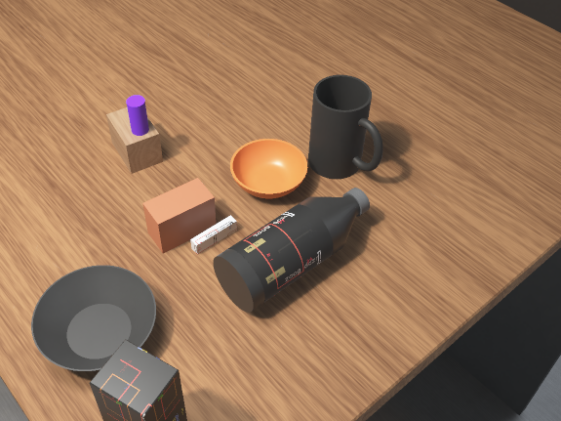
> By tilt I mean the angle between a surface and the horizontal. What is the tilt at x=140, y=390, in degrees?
0
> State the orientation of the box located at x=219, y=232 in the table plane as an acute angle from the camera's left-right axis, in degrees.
41
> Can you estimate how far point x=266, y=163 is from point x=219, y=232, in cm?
13
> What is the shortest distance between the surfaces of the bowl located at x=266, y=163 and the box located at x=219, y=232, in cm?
4
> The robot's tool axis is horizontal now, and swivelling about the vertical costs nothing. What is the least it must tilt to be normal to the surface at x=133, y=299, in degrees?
44
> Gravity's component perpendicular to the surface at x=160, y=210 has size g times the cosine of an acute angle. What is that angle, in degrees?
0
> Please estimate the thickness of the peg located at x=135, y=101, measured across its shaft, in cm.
2
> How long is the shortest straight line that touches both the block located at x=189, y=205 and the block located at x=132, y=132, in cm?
9
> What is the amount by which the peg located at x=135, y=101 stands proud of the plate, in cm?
5
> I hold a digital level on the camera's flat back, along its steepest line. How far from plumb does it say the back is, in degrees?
49
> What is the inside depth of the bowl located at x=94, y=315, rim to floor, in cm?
3
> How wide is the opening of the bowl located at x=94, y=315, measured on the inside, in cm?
12
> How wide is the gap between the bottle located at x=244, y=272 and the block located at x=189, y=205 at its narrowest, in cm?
6
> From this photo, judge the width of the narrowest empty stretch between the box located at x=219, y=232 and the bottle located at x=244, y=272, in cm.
4
